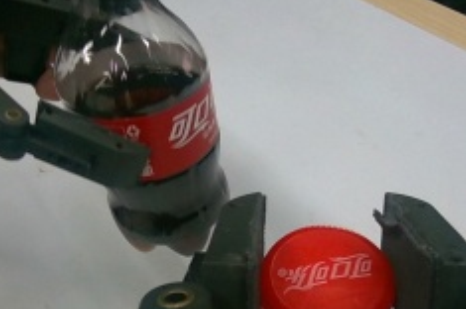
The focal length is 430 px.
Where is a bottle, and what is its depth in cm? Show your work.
Pixel: (131, 70)
Opposite edges: (87, 116), (211, 95)
Size in the image = √((211 − 87)² + (116 − 95)²) = 126 px
True size ≈ 4.8 cm
Distance from the camera = focal length × true size ÷ size in the image = 430 × 4.8 ÷ 126 = 16.4 cm
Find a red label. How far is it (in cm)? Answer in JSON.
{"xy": [179, 129], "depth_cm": 17.2}
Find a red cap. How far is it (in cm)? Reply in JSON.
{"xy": [328, 274], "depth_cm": 9.0}
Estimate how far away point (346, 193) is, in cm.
33.9
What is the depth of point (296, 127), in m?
0.387
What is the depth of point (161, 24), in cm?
15.8
